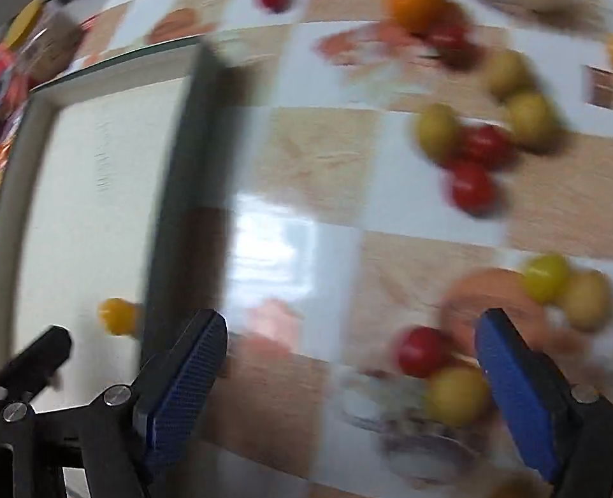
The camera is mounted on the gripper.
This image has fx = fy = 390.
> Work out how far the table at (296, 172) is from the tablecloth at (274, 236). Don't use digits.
Four centimetres
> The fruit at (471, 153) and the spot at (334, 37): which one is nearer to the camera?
The fruit at (471, 153)
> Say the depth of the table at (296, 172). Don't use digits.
Twenty centimetres
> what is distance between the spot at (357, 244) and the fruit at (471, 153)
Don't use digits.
Seven centimetres
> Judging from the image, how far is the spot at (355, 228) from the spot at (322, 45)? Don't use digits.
Twelve centimetres
